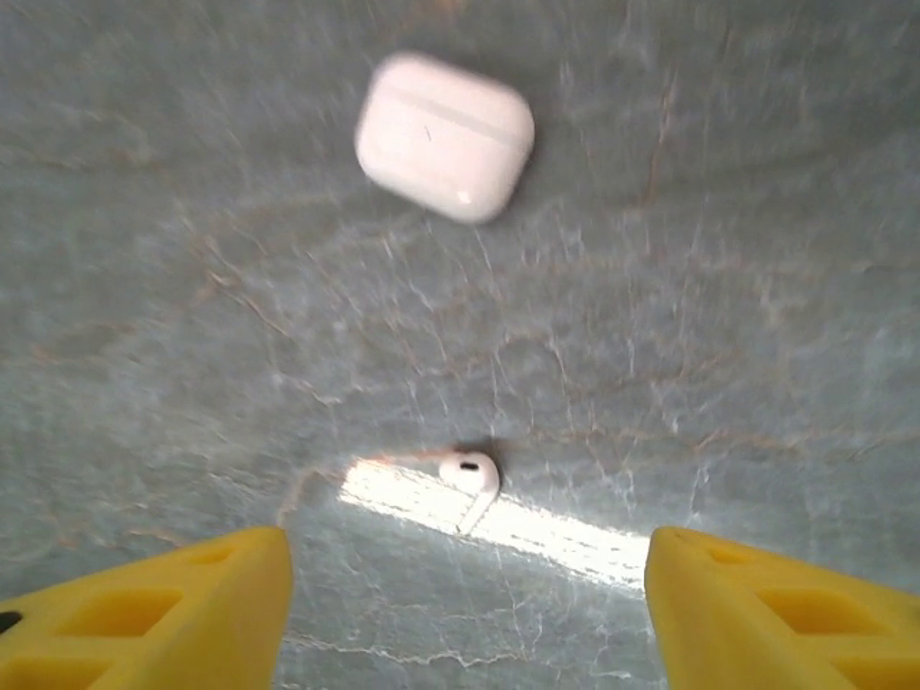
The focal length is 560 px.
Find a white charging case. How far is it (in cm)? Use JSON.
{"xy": [446, 132], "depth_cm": 18.1}
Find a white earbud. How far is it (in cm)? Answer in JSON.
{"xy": [470, 473], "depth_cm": 20.1}
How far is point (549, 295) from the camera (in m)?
0.196
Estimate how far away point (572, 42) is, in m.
0.184
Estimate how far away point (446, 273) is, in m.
0.208
